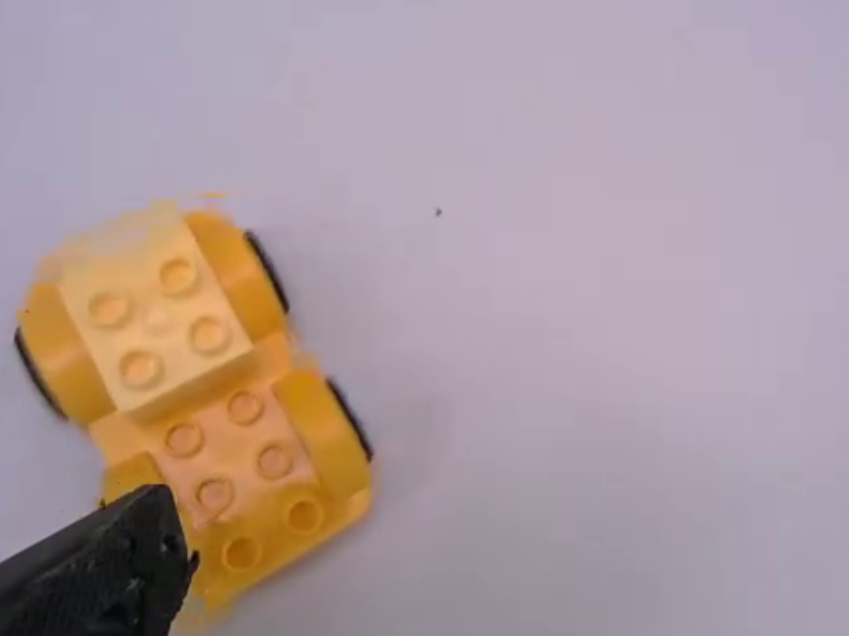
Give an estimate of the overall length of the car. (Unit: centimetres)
About 9.4 cm
